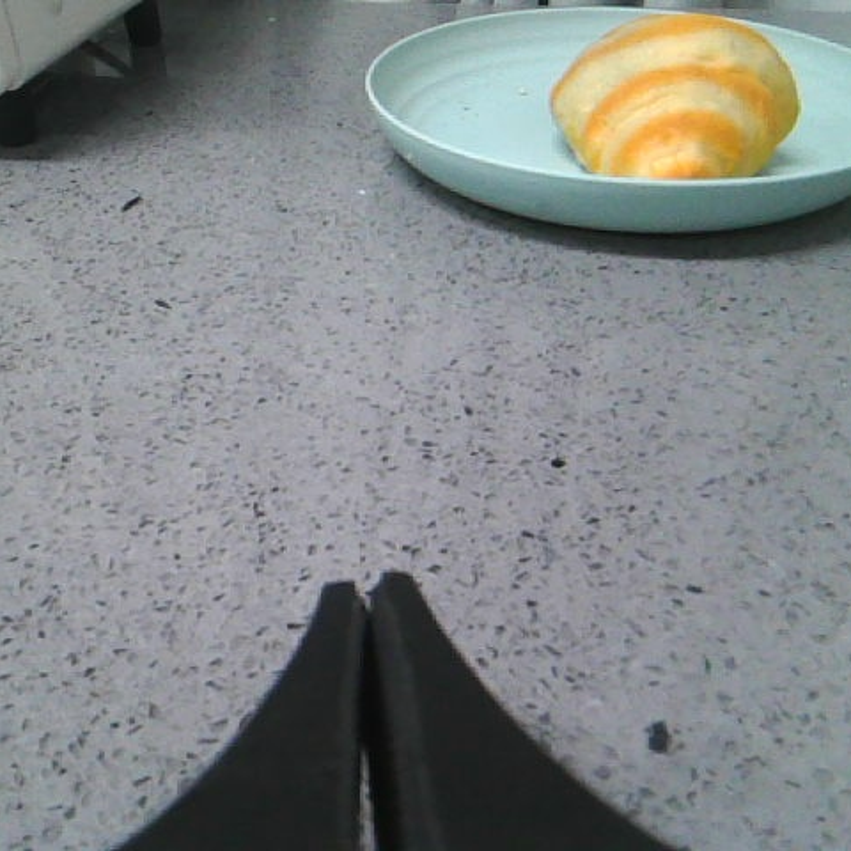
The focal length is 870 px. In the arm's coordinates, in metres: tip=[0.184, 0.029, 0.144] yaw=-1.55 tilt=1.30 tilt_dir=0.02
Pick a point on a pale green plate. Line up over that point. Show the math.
Pale green plate: at (488, 98)
Spot straight below the gripper: (386, 800)
Offset right in the image ≈ 0.058 m
Offset up in the image ≈ 0.317 m
Image right, in the arm's axes = (cos(yaw), sin(yaw)) = (cos(-1.55), sin(-1.55)) = (0.021, -1.000)
Image up, in the arm's axes = (-sin(yaw), cos(yaw)) = (1.000, 0.021)
Move = offset right × image right + offset up × image up = 0.058 × (0.021, -1.000) + 0.317 × (1.000, 0.021) = (0.318, -0.051) m
Goal = tip + move = (0.184, 0.029) + (0.318, -0.051) = (0.502, -0.022) m
Length of the move = √(0.318² + (-0.051)²) = 0.322 m
Lined up before moving (within 0.02 m)? 0.322 ≥ 0.02, so no
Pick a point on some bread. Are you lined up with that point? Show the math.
Bread: at (676, 93)
Spot straight below the gripper: (386, 800)
Offset right in the image ≈ 0.103 m
Offset up in the image ≈ 0.212 m
Image right, in the arm's axes = (cos(yaw), sin(yaw)) = (cos(-1.55), sin(-1.55)) = (0.021, -1.000)
Image up, in the arm's axes = (-sin(yaw), cos(yaw)) = (1.000, 0.021)
Move = offset right × image right + offset up × image up = 0.103 × (0.021, -1.000) + 0.212 × (1.000, 0.021) = (0.214, -0.099) m
Goal = tip + move = (0.184, 0.029) + (0.214, -0.099) = (0.398, -0.070) m
Length of the move = √(0.214² + (-0.099)²) = 0.236 m
Lined up (within 0.02 m)? 0.236 ≥ 0.02, so no
